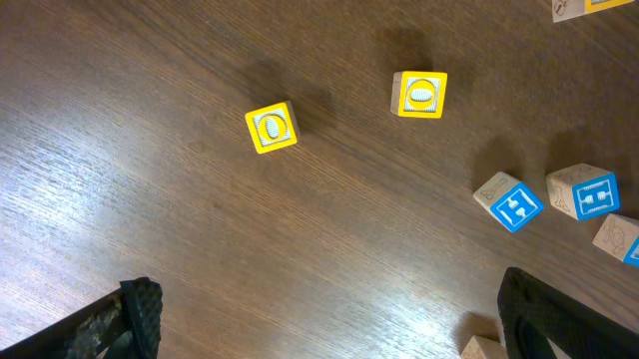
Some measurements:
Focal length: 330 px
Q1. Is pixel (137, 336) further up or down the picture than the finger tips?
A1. Down

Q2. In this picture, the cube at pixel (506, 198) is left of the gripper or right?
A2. Right

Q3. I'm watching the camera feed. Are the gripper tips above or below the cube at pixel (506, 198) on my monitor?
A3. Below

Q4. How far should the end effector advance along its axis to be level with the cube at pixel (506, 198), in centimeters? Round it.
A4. Approximately 14 centimeters

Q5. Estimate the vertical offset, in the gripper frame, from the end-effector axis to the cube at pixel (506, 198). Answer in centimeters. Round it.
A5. 5 centimeters down

